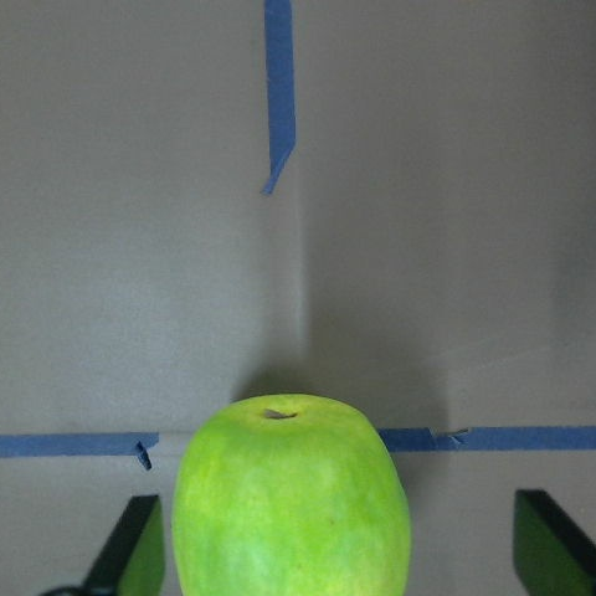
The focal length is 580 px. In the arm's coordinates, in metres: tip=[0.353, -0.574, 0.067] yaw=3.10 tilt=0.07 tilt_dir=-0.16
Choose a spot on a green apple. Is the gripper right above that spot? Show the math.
Green apple: at (291, 503)
Spot straight below the gripper: (334, 494)
Gap right in the picture ≈ -0.013 m
Gap up in the picture ≈ -0.002 m
Picture right, in the arm's axes = (cos(yaw), sin(yaw)) = (cos(3.10), sin(3.10)) = (-0.999, 0.042)
Picture up, in the arm's axes = (-sin(yaw), cos(yaw)) = (-0.042, -0.999)
Move = gap right × picture right + gap up × picture up = -0.013 × (-0.999, 0.042) + (-0.002) × (-0.042, -0.999) = (0.013, 0.001) m
Goal = tip + move = (0.353, -0.574) + (0.013, 0.001) = (0.366, -0.573) m
Length of the move = √(0.013² + 0.001²) = 0.013 m
Lined up (within 0.02 m)? 0.013 < 0.02, so yes
